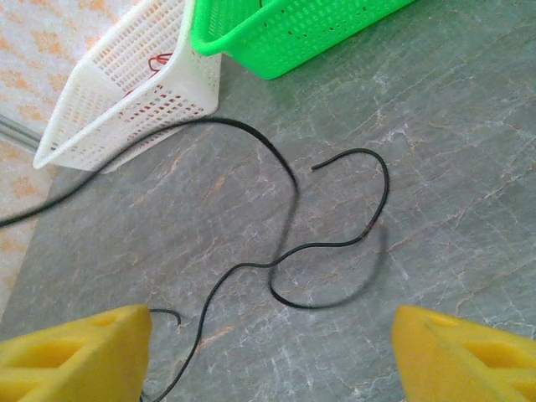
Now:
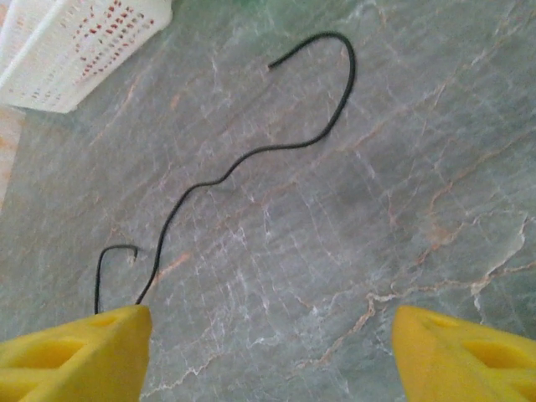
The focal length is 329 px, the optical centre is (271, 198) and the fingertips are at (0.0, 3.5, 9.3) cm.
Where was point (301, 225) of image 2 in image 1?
[342, 313]
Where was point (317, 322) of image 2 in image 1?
out of view
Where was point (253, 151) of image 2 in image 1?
[297, 240]
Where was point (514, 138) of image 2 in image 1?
[521, 264]
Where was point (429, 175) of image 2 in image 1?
[454, 284]
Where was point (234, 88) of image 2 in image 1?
[279, 180]
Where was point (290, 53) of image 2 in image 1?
[331, 160]
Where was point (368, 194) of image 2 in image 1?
[402, 293]
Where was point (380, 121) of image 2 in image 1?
[411, 231]
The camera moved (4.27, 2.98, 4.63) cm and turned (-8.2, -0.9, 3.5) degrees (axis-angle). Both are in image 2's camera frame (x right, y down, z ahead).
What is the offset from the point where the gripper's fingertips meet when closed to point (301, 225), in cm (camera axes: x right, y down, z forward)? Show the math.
Match in image 1: (342, 313)
Lens distortion: small
Corrected for the turn = (342, 313) rotated by (8.2, 0.9, -3.5) degrees = (350, 258)
Parallax in x = 350 - 301 = 49 px
Pixels from centre = 350 - 271 = 79 px
Depth = (focal length · move right - pixels from centre · move ahead) / parallax = (329 · 4.27 - 79 · 4.63) / 49 = (1404.83 - 365.77) / 49 = 1039.06 / 49 = 21.2 cm
Right of the camera = (x - centre x) · depth / focal length = (301 - 271) · 21.2 / 329 = 1.9 cm
Down from the camera = (y - centre y) · depth / focal length = (225 - 198) · 21.2 / 329 = 1.7 cm
From the fingertips = (right, down, depth) - fingertips = (1.9, 1.7, 21.2) - (0.0, 3.5, 9.3) = (1.9, -1.8, 11.9) cm
Between the fingers? no
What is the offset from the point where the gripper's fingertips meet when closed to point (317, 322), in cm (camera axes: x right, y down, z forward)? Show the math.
Match in image 1: out of view, so can't triangulate
Depth by eye ≈ 18.3 cm
Right of the camera = (x - centre x) · depth / focal length = (317 - 271) · 18.3 / 329 = 2.6 cm
Down from the camera = (y - centre y) · depth / focal length = (322 - 198) · 18.3 / 329 = 6.9 cm
From the fingertips = (right, down, depth) - fingertips = (2.6, 6.9, 18.3) - (0.0, 3.5, 9.3) = (2.6, 3.4, 9.0) cm
Between the fingers? no
